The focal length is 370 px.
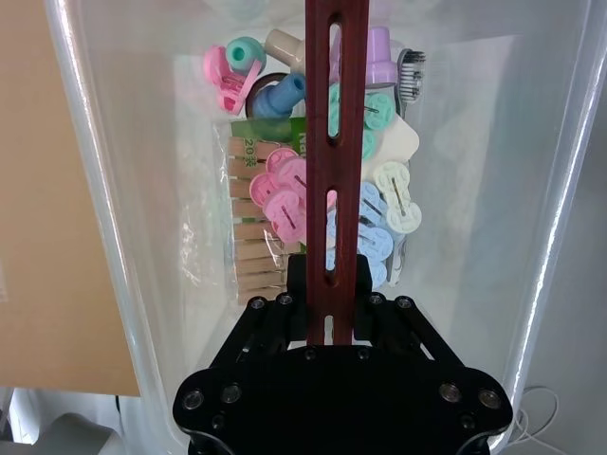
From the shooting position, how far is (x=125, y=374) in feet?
1.606

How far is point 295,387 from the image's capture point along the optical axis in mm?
110

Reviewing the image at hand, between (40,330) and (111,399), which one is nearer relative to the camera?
(40,330)

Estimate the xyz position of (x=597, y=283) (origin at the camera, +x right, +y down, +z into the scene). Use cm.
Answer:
(81.6, 15.4, 101.6)

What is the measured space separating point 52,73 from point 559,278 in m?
1.196

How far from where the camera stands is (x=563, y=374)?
108.9 centimetres

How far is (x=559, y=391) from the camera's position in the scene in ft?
3.621

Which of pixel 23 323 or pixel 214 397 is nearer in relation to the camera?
pixel 214 397

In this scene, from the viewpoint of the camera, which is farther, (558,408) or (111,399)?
(558,408)

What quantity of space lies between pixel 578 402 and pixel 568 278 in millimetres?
412

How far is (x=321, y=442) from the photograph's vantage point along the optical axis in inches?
3.75

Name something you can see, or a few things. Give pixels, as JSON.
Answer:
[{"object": "basket", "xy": [105, 208]}]

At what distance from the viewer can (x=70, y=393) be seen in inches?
25.77

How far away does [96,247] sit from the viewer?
0.438m

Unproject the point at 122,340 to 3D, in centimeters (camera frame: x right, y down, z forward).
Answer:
(-22.9, 14.5, 47.5)

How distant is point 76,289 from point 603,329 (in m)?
1.302

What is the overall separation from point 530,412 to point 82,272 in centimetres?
128.6

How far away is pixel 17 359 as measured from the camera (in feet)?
1.601
